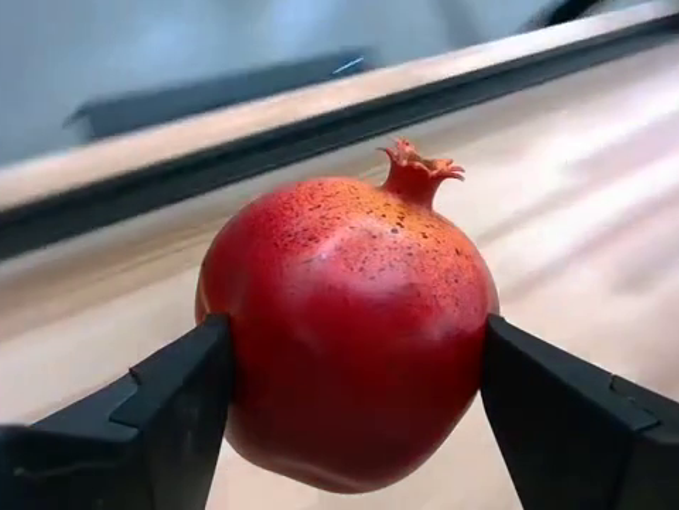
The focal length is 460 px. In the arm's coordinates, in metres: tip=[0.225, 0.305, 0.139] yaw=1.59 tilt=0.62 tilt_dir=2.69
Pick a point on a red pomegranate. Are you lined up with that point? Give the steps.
Red pomegranate: pixel (347, 333)
Spot straight below the gripper: (363, 338)
Error right in the image ~ -0.010 m
Error up in the image ~ 0.001 m
Image right, in the arm's axes = (cos(yaw), sin(yaw)) = (cos(1.59), sin(1.59)) = (-0.019, 1.000)
Image up, in the arm's axes = (-sin(yaw), cos(yaw)) = (-1.000, -0.019)
Move = error right * image right + error up * image up = -0.010 * (-0.019, 1.000) + 0.001 * (-1.000, -0.019) = (-0.001, -0.010) m
New position = tip + move = (0.225, 0.305) + (-0.001, -0.010) = (0.224, 0.295) m
Length of the move = sqrt((-0.001)**2 + (-0.010)**2) = 0.010 m
Lined up (within 0.02 m)? 0.010 < 0.02, so yes
